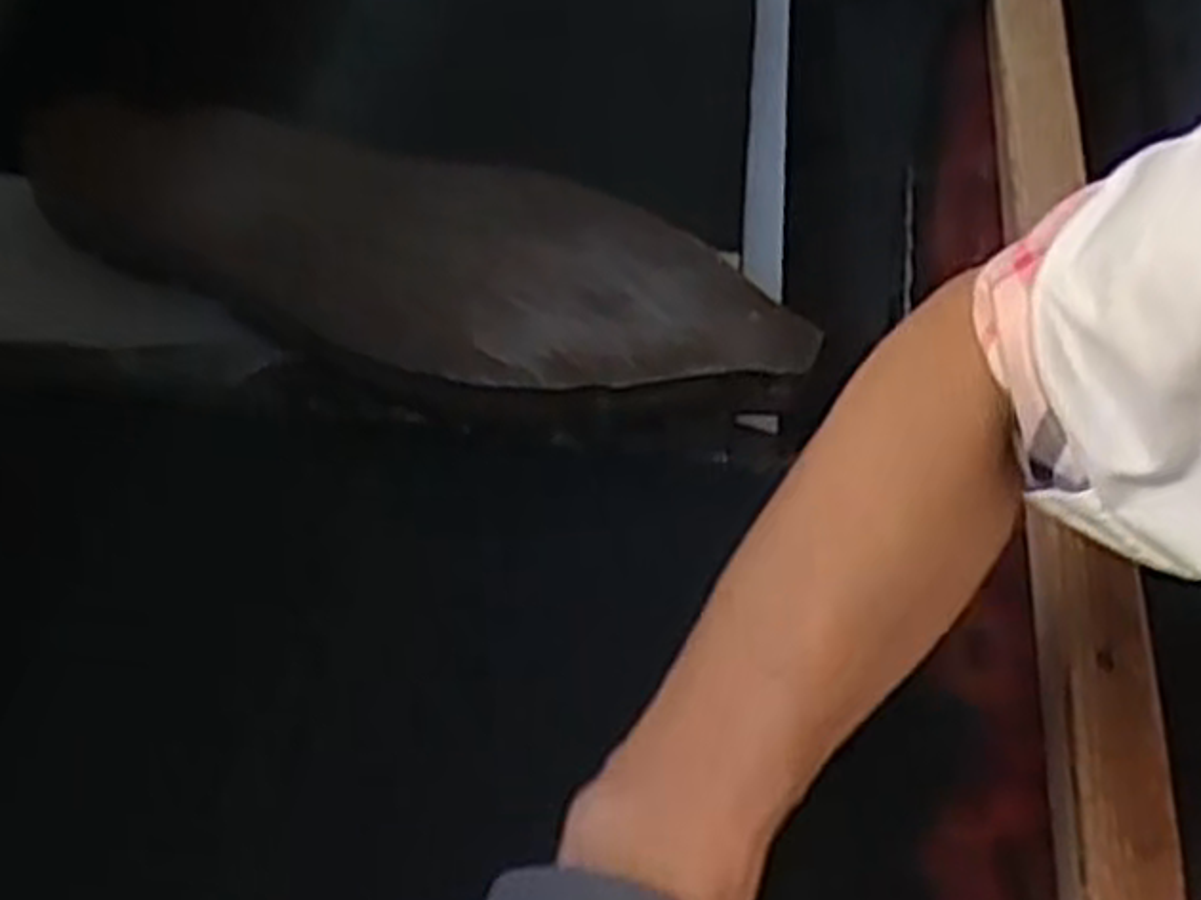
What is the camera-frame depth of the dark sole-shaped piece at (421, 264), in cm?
48.0
